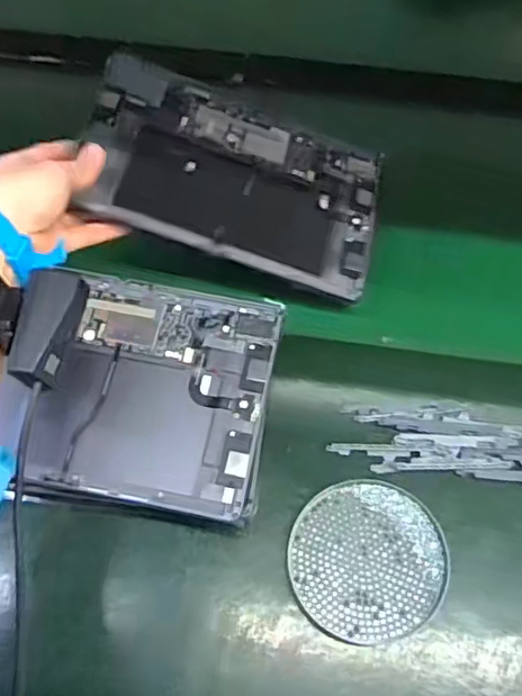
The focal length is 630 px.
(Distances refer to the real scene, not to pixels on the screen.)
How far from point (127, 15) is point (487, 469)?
1002 mm

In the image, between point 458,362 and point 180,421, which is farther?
point 458,362

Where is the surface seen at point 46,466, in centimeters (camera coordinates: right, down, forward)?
(-15.0, 8.3, 43.9)

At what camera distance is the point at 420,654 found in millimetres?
433

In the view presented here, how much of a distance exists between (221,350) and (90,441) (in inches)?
4.54

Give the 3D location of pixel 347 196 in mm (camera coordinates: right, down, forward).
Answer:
(77, -136, 583)

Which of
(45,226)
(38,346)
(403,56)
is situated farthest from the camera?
(403,56)

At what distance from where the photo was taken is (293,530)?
46.1 centimetres

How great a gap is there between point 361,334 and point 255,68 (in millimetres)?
320

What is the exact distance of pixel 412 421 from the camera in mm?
504

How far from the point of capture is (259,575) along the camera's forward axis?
0.451 metres

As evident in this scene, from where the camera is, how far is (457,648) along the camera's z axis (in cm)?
43.5

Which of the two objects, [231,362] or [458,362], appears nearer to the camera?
[231,362]

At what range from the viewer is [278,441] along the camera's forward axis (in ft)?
1.647

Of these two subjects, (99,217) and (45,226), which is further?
(99,217)

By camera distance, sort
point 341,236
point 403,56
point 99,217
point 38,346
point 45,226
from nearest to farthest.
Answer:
point 38,346 → point 45,226 → point 99,217 → point 341,236 → point 403,56

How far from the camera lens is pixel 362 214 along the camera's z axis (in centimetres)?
57.7

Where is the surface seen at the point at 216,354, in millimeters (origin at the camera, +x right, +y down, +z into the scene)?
(-33, 6, 474)

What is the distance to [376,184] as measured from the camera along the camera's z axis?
0.591 meters

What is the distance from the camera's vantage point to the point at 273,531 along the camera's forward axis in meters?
0.461

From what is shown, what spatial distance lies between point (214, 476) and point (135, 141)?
285mm

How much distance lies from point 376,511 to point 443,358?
0.519 feet

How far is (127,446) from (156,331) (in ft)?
0.296
